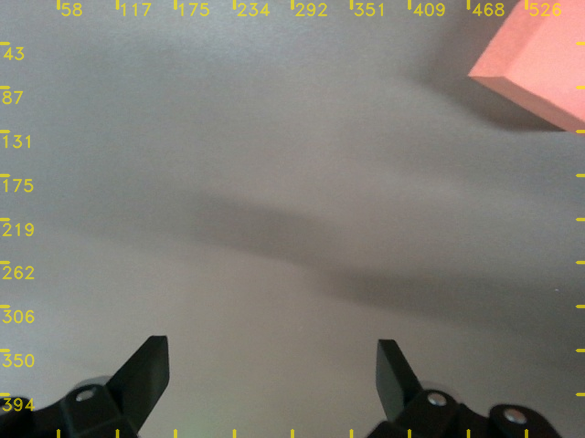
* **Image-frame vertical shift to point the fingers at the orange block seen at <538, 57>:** up
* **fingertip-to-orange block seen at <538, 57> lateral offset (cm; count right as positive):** +10.1
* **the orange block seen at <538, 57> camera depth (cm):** 13.1
